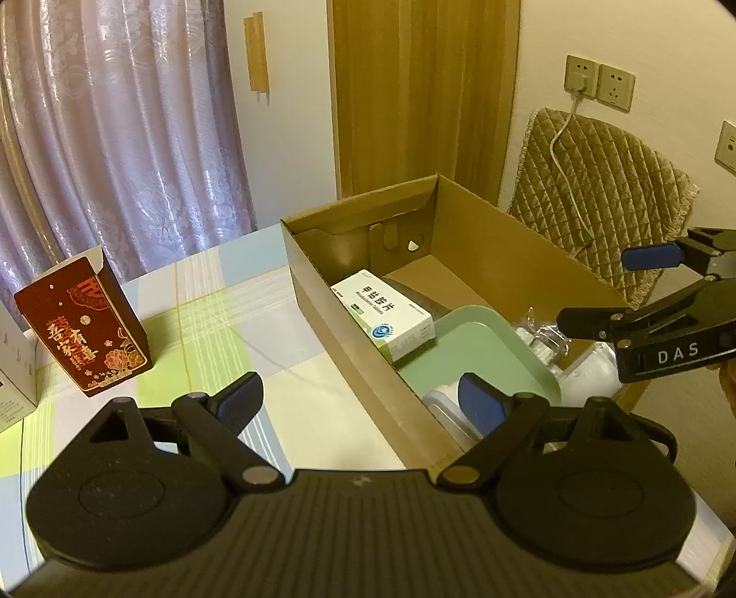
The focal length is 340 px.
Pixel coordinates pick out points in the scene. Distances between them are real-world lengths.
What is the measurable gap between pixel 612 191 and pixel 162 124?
1364 millimetres

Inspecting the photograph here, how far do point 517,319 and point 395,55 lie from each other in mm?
471

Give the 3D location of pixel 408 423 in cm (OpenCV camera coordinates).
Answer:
(3.1, 8.6, 21.5)

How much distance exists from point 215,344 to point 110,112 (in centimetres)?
109.7

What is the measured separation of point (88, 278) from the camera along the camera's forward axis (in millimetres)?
246

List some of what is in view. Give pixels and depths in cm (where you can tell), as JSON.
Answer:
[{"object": "cardboard box", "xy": [350, 350]}, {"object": "table", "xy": [294, 350], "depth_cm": 37.1}, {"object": "socket", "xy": [582, 82], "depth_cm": 50.3}, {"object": "dark red box", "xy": [84, 324], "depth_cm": 26.3}, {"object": "packet", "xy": [542, 333], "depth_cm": 30.8}]

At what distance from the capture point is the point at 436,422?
0.572ft

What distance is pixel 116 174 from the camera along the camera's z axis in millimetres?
987

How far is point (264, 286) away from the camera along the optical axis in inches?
17.74

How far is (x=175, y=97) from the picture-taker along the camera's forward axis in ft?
3.08

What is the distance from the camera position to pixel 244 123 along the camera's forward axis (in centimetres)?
101.2

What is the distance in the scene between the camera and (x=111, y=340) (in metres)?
0.29

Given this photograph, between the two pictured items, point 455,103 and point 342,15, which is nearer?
point 342,15

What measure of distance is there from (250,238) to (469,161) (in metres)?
0.53

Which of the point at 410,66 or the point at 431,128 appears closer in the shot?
the point at 410,66

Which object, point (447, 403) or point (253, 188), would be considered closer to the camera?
point (447, 403)

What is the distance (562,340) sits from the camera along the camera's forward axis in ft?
0.97

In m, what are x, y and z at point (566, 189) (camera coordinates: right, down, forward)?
(0.444, -0.224, 0.619)
